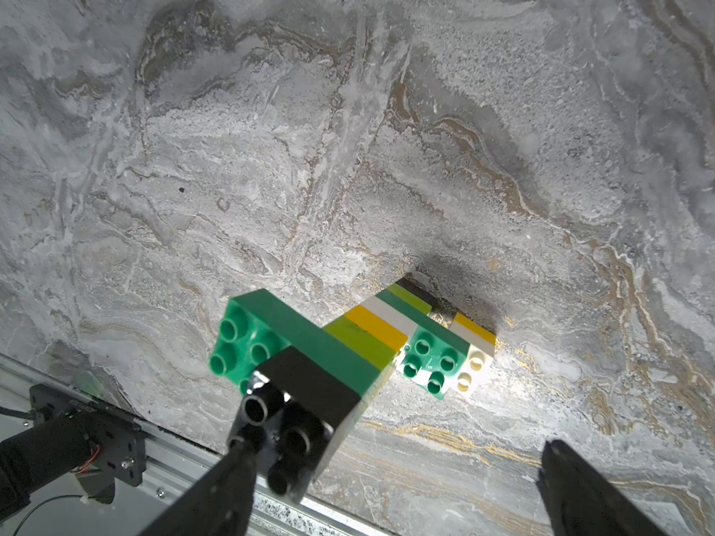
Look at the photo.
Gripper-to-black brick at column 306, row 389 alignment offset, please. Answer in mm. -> left by 35 millimeters and up by 5 millimeters
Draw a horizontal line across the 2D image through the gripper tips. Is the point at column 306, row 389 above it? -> yes
